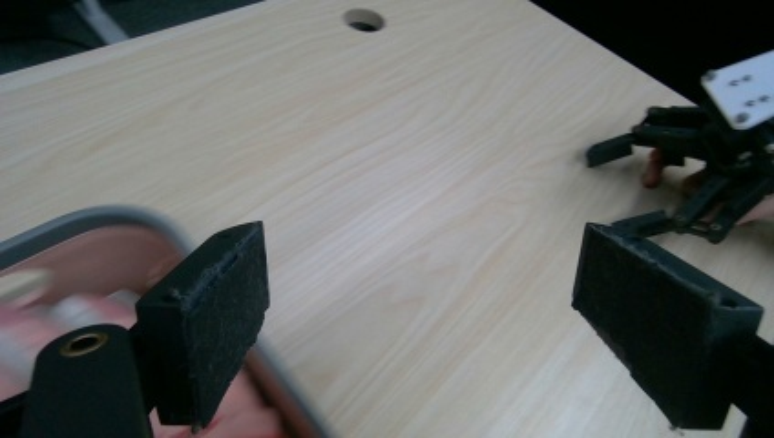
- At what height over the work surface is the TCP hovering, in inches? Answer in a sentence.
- The tips are 6.3 inches up.
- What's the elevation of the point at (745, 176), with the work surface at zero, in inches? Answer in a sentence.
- Its height is 3.0 inches.
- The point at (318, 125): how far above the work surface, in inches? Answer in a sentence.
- It's 0.0 inches up.
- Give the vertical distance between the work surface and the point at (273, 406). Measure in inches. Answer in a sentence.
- Its height is 1.0 inches.
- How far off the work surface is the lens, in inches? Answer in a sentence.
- The camera is at 9.9 inches.
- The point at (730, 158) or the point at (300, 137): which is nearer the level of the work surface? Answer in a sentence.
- It's the point at (300, 137).
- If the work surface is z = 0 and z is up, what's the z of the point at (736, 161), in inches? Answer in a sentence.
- Its height is 3.2 inches.
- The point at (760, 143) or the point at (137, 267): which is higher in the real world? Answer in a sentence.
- The point at (760, 143) is higher.
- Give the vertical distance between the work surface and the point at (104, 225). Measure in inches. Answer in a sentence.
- Its height is 3.5 inches.
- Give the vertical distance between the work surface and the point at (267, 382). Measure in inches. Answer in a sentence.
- It's 1.2 inches up.
